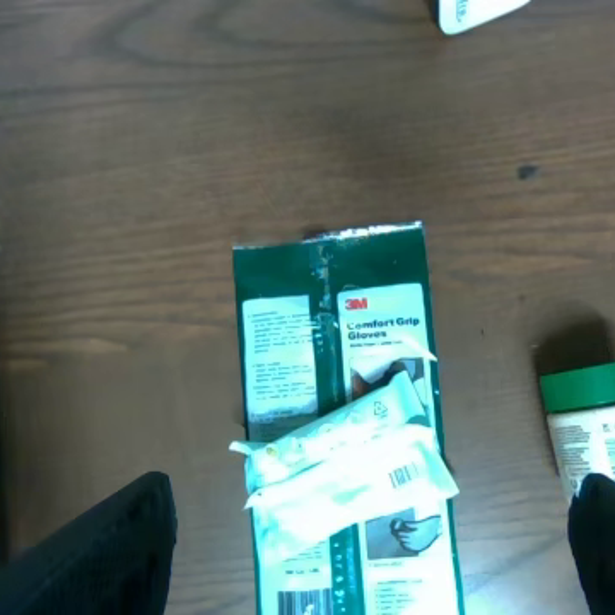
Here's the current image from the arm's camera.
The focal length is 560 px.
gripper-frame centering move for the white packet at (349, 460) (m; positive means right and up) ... (-0.012, -0.168)
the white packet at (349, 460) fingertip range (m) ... 0.262
